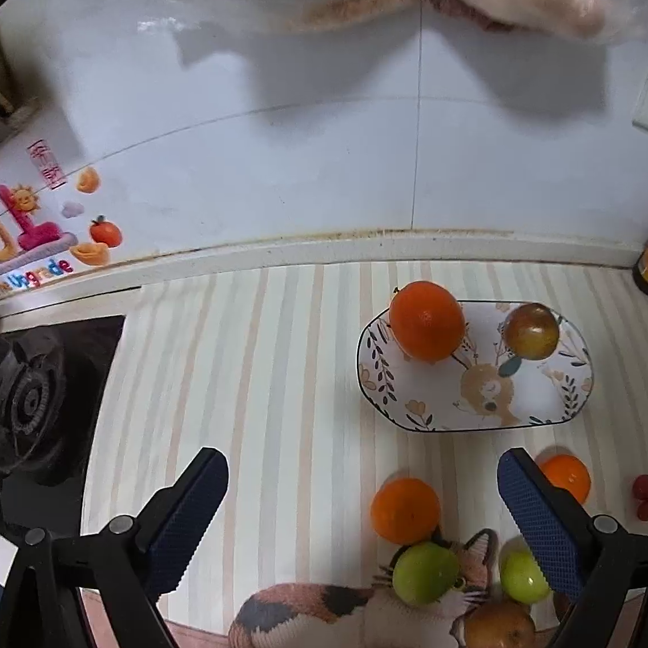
1. Is pulling the brownish apple at pixel (531, 329) to the right in the photo a way to move it away from the large orange at pixel (426, 321)? Answer in JSON.
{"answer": "yes"}
2. From the viewpoint of someone standing in front of the camera but facing toward the lens, on which side, right or left, does the large orange at pixel (426, 321) sit relative to the brownish apple at pixel (531, 329)? Answer in JSON.
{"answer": "right"}
3. Between saying the oval patterned plate at pixel (547, 402) is on the photo's right and saying it is on the photo's left, which is accurate, the second or the first? Answer in JSON.
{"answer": "the first"}
